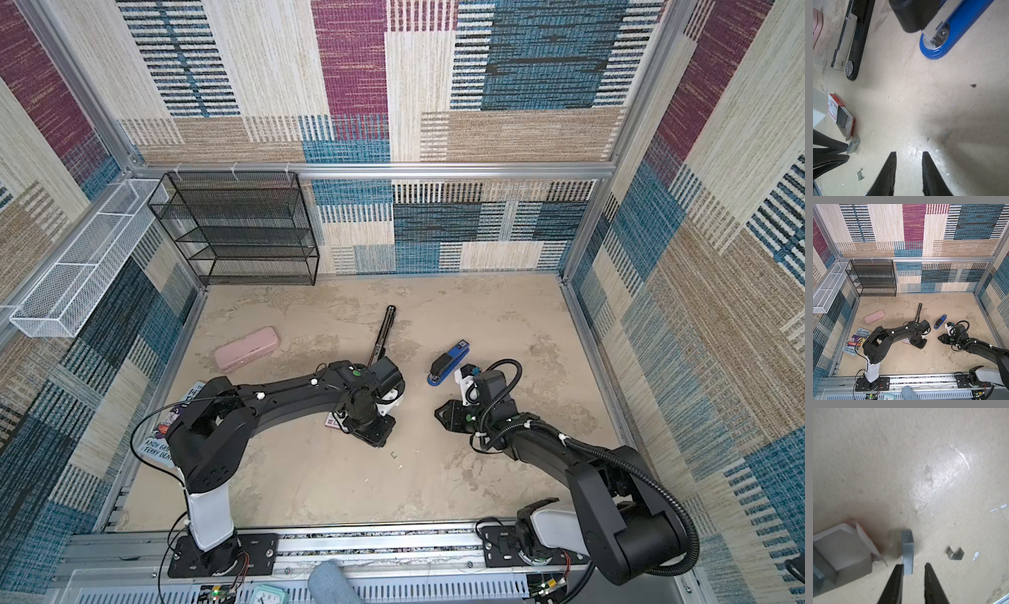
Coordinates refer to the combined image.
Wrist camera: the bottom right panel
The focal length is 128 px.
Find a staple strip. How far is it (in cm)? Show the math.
Location: (907, 551)
Edges: (906, 529), (909, 574)
Span in pixels = √((909 − 906)² + (574 − 529)²) = 45 px
Actual span ≈ 3.3 cm
Distance = focal length × actual span / span in pixels = 128 × 3.3 / 45 = 9.4 cm
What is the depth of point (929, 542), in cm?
10.6
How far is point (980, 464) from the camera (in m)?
0.087
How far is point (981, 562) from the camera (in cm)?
13.3
